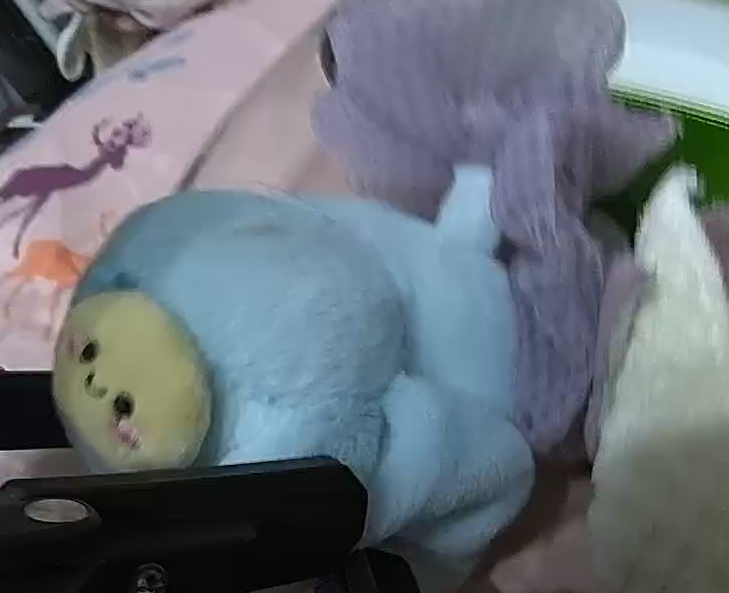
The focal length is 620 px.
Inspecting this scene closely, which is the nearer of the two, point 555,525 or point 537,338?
point 537,338

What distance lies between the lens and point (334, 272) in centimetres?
9.8

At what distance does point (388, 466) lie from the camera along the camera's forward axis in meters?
0.092

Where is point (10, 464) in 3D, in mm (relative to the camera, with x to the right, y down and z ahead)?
(-110, 52, 165)

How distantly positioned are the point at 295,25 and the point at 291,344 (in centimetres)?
33.8

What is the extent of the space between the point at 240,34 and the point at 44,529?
1.262 feet

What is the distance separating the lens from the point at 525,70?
4.00 inches

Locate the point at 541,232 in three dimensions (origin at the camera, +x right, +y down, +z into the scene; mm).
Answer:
(28, -10, 95)

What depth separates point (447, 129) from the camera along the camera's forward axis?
117 millimetres

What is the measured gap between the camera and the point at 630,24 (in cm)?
29.9

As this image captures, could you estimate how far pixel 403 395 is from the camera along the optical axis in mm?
95

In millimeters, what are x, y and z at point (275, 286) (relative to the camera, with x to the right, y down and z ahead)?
(-14, -1, 94)

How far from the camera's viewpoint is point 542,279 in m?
0.096

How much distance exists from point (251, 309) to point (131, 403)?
0.075 ft

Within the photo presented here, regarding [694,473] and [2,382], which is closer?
[694,473]

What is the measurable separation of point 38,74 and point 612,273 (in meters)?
1.294

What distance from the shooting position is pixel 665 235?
0.100 metres

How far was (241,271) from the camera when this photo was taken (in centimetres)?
9.6

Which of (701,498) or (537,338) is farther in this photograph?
(537,338)

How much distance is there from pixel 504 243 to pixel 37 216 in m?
0.231

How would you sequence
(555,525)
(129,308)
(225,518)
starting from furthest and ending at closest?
1. (555,525)
2. (129,308)
3. (225,518)

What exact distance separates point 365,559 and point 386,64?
0.092 meters

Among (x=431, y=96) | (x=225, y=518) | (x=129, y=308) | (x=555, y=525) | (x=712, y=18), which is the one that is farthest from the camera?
(x=712, y=18)
